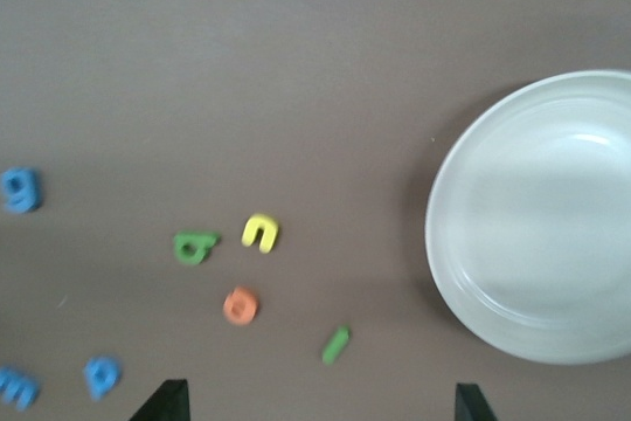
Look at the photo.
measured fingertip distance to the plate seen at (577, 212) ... 0.235 m.
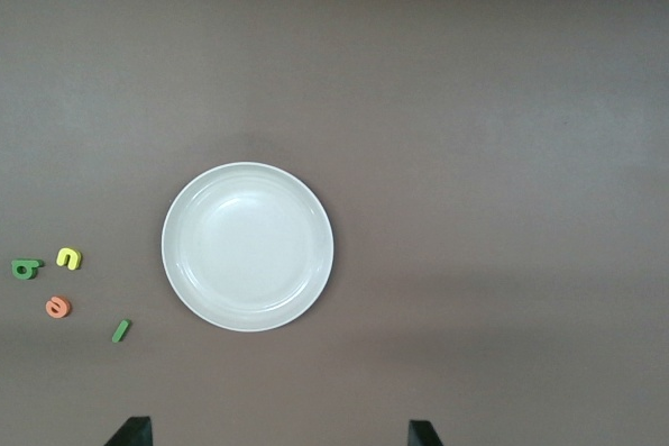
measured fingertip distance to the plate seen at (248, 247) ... 0.377 m.
